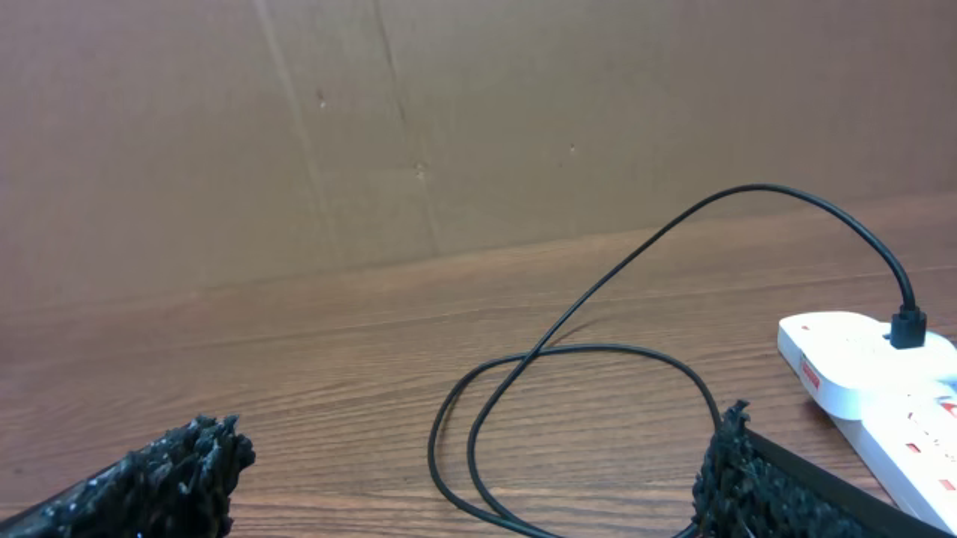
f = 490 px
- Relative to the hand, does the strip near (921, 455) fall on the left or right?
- right
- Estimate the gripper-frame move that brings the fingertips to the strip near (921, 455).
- right: 22.4 centimetres, down: 11.6 centimetres and forward: 11.1 centimetres
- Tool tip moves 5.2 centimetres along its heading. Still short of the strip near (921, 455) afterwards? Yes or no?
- yes
